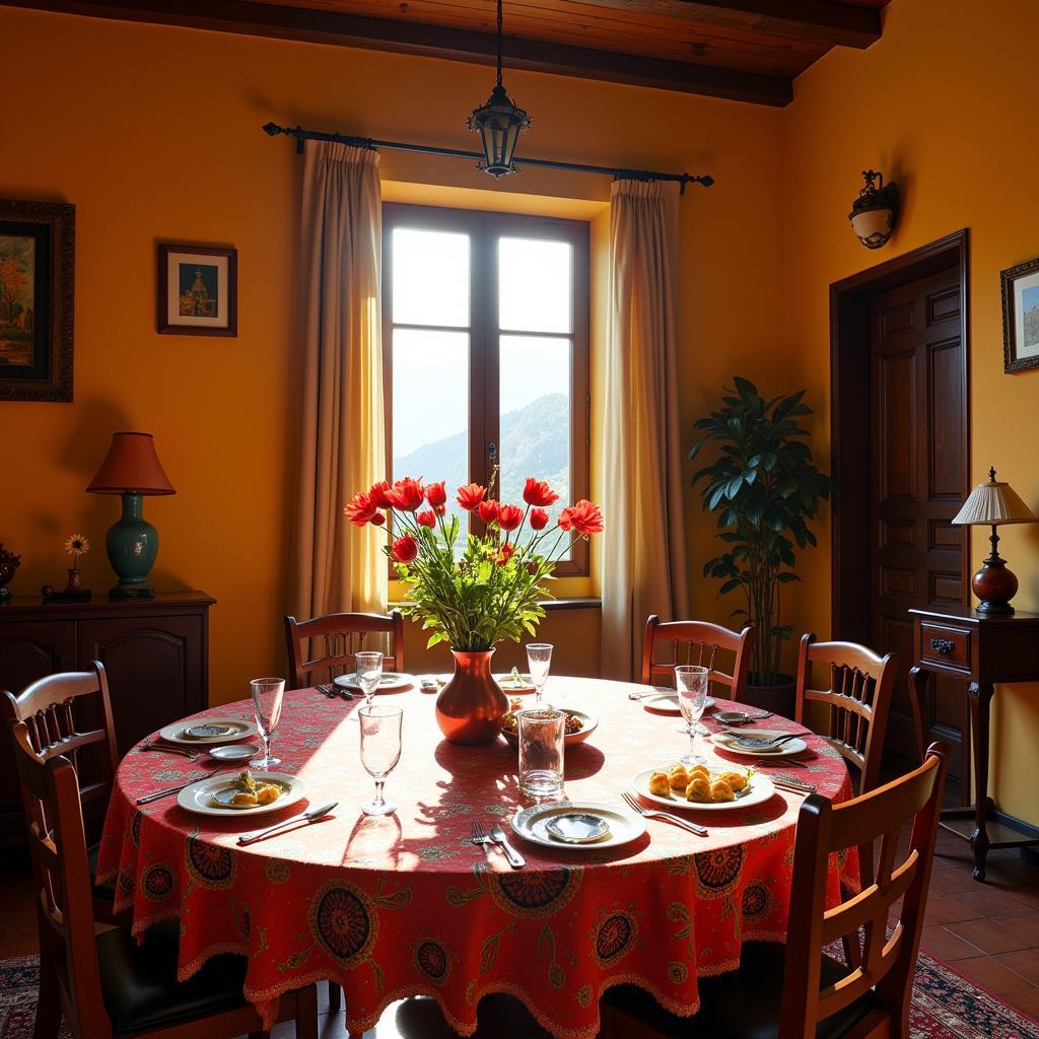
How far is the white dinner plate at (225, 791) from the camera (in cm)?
151.4
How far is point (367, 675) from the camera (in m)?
1.92
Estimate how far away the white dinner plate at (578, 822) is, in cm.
138.4
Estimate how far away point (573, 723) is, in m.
1.82
